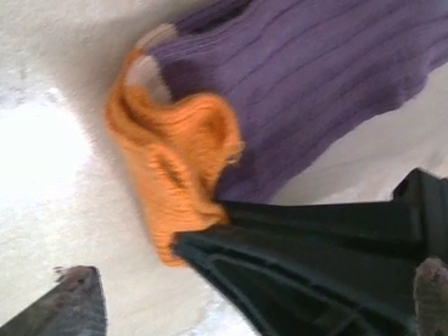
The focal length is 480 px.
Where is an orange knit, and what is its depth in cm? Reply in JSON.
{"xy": [177, 145], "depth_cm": 13.1}
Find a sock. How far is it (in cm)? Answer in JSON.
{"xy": [334, 44], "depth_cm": 18.3}
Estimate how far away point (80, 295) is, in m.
0.083
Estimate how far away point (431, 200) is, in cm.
17.1
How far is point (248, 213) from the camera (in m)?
0.160
